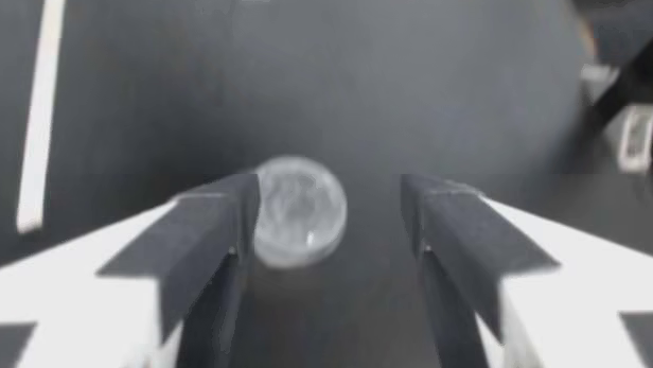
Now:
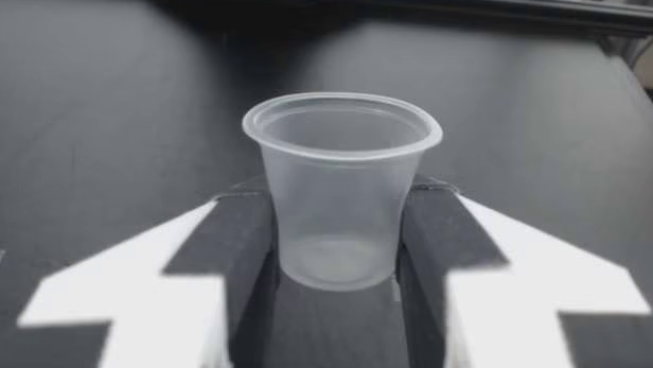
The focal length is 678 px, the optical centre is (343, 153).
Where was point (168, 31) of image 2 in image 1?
out of view
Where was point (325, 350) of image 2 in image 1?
[178, 30]
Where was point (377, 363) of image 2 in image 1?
[224, 41]
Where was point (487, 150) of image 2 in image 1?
out of view
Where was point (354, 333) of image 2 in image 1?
[204, 18]
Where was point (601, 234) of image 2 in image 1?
out of view
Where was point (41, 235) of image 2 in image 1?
out of view
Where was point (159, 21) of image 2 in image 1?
out of view
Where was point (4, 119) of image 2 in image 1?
out of view
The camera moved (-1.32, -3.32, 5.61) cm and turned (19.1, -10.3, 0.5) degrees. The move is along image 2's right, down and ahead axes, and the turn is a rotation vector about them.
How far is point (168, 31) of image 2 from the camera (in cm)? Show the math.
Same point in image 1: out of view, so can't triangulate
Estimated depth ≈ 51.9 cm
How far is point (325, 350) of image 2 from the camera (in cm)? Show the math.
Same point in image 1: (178, 30)
Lens distortion: small
With the camera's turn undone = (178, 30) rotated by (-19.1, 10.3, -0.5) degrees = (304, 260)
Disparity in y = 260 - 350 = -90 px
Pixels from centre = 260 - 153 = 107 px
Depth = (focal length × move down - pixels from centre × move ahead) / disparity = (678 × (-3.32) - 107 × 5.61) / (-90) = (-2250.96 - 600.27) / (-90) = -2851.23 / (-90) = 31.7 cm
